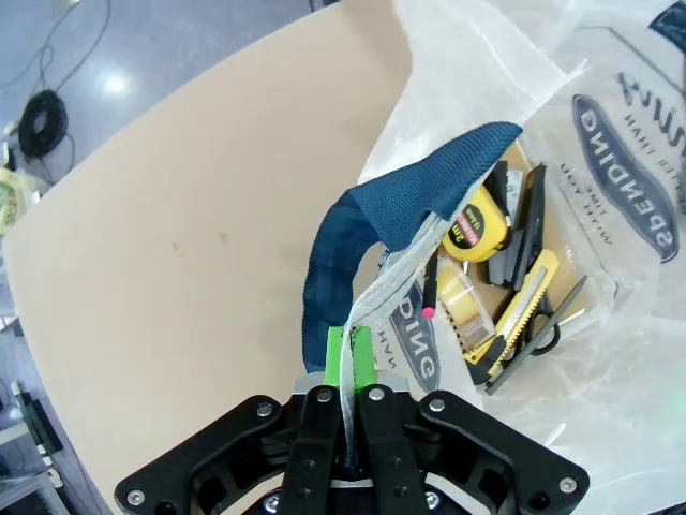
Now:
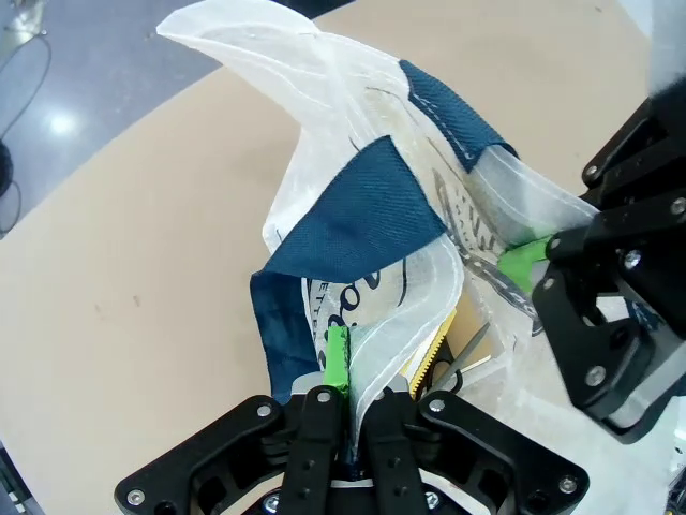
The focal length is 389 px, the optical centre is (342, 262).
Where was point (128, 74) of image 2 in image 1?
[191, 31]
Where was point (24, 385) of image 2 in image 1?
[78, 327]
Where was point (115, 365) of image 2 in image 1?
[188, 306]
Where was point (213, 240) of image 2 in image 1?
[312, 178]
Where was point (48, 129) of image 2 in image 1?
[106, 83]
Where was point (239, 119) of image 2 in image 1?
[343, 58]
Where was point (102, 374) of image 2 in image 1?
[172, 317]
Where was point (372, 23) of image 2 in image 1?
out of view
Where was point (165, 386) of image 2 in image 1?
[244, 331]
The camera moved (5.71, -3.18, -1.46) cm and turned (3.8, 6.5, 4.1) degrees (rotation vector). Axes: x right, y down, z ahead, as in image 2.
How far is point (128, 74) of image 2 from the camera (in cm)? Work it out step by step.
Same point in image 1: (191, 31)
Lens distortion: too large to triangulate
Depth ≈ 132.9 cm
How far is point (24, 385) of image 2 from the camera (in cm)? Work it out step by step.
Same point in image 1: (78, 327)
Lens distortion: too large to triangulate
Depth ≈ 38.3 cm
